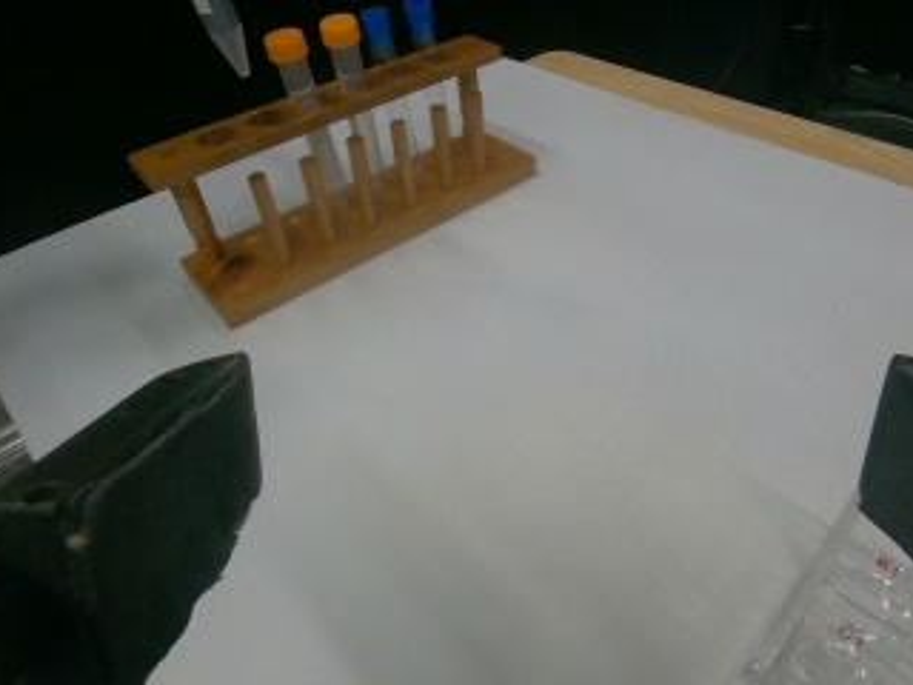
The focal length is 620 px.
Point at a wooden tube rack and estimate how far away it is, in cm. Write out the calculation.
Position in the image: (258, 266)
Edge pixels: (193, 236), (483, 130)
Size in pixels = √((483 - 193)² + (236 - 130)²) = 309 px
Real size ≈ 19.9 cm
Distance from the camera = focal length × real size / size in pixels = 620 × 19.9 / 309 = 39.9 cm
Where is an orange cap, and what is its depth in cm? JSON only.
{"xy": [338, 35], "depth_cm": 34.4}
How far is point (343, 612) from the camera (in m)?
0.231
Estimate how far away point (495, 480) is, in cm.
27.0
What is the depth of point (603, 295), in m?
0.355
